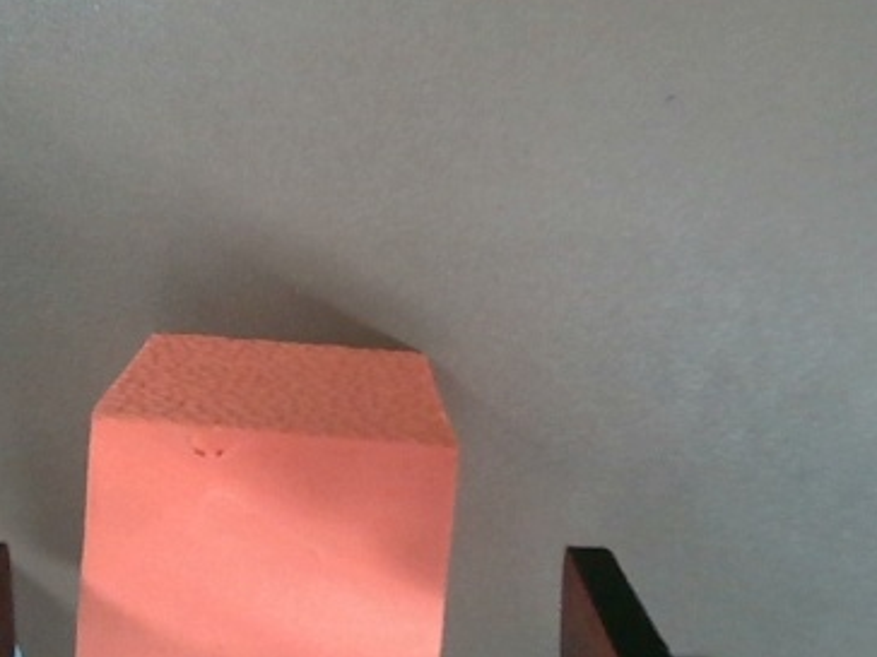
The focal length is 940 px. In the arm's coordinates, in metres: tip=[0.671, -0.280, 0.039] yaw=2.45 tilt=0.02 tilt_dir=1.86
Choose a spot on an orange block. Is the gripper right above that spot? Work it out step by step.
Orange block: at (263, 588)
Spot straight below the gripper: (286, 598)
Offset right in the picture ≈ -0.003 m
Offset up in the picture ≈ 0.009 m
Picture right, in the arm's axes = (cos(yaw), sin(yaw)) = (cos(2.45), sin(2.45)) = (-0.770, 0.638)
Picture up, in the arm's axes = (-sin(yaw), cos(yaw)) = (-0.638, -0.770)
Move = offset right · picture right + offset up · picture up = -0.003 · (-0.770, 0.638) + 0.009 · (-0.638, -0.770) = (-0.003, -0.009) m
New position = tip + move = (0.671, -0.280) + (-0.003, -0.009) = (0.668, -0.289) m
Length of the move = √((-0.003)² + (-0.009)²) = 0.009 m
Lined up (within 0.02 m)? 0.009 < 0.02, so yes
